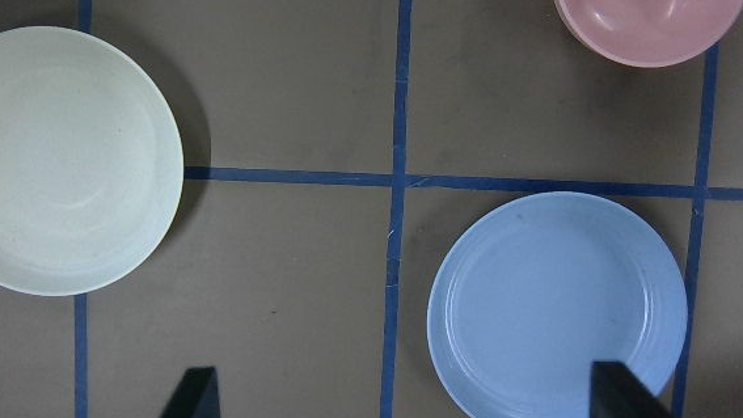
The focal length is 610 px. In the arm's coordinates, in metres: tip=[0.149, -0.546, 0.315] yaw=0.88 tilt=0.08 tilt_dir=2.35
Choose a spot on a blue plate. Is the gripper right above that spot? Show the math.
Blue plate: pixel (557, 317)
Spot straight below the gripper: (369, 220)
Offset right in the picture ≈ 0.149 m
Offset up in the picture ≈ -0.083 m
Picture right, in the arm's axes = (cos(yaw), sin(yaw)) = (cos(0.88), sin(0.88)) = (0.637, 0.771)
Picture up, in the arm's axes = (-sin(yaw), cos(yaw)) = (-0.771, 0.637)
Move = offset right × picture right + offset up × picture up = 0.149 × (0.637, 0.771) + (-0.083) × (-0.771, 0.637) = (0.159, 0.062) m
Target = tip + move = (0.149, -0.546) + (0.159, 0.062) = (0.308, -0.484) m
Length of the move = √(0.159² + 0.062²) = 0.171 m
Lined up (within 0.02 m)? 0.171 ≥ 0.02, so no
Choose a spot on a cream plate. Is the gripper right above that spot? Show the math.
Cream plate: pixel (55, 160)
Spot straight below the gripper: (369, 220)
Offset right in the picture ≈ -0.241 m
Offset up in the picture ≈ 0.053 m
Picture right, in the arm's axes = (cos(yaw), sin(yaw)) = (cos(0.88), sin(0.88)) = (0.637, 0.771)
Picture up, in the arm's axes = (-sin(yaw), cos(yaw)) = (-0.771, 0.637)
Move = offset right × picture right + offset up × picture up = -0.241 × (0.637, 0.771) + 0.053 × (-0.771, 0.637) = (-0.194, -0.152) m
Target = tip + move = (0.149, -0.546) + (-0.194, -0.152) = (-0.045, -0.698) m
Length of the move = √((-0.194)² + (-0.152)²) = 0.246 m
Lined up (within 0.02 m)? 0.246 ≥ 0.02, so no
